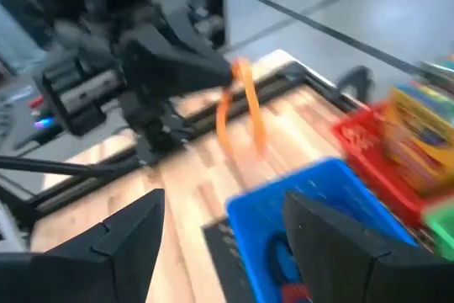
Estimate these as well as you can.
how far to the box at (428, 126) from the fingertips Something like 0.189 m.
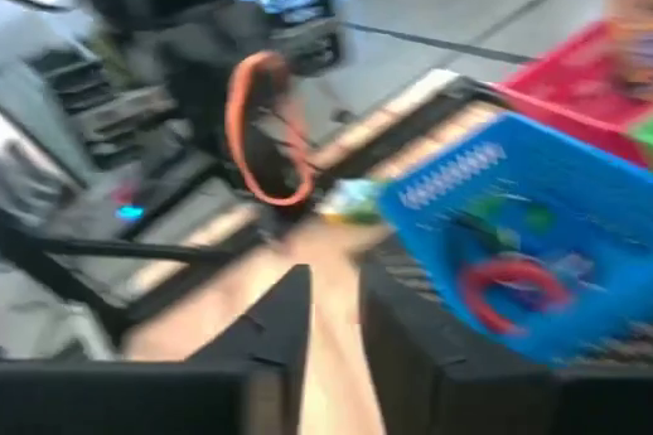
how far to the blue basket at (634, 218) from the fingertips Something like 0.189 m.
